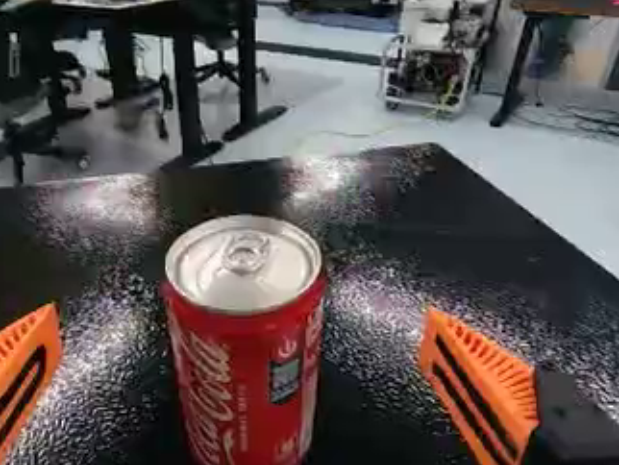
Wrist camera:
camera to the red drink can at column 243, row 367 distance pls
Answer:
The red drink can at column 243, row 367 lies at roughly 15.1 cm from the camera.
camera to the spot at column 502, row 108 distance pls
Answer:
The spot at column 502, row 108 lies at roughly 282.6 cm from the camera.
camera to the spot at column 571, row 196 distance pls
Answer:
The spot at column 571, row 196 lies at roughly 213.0 cm from the camera.
